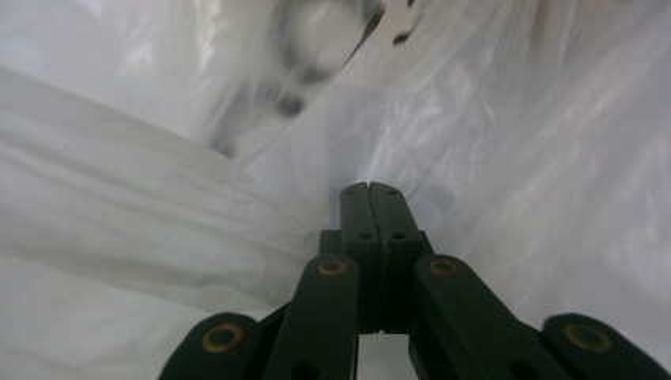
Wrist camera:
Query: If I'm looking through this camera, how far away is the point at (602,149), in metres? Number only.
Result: 0.124
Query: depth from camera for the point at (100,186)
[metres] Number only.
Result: 0.154
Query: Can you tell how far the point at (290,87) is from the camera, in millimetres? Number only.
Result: 132
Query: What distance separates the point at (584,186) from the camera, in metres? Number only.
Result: 0.130
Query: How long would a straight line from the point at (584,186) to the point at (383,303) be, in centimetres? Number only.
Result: 9.9
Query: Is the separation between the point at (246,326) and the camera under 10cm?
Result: yes
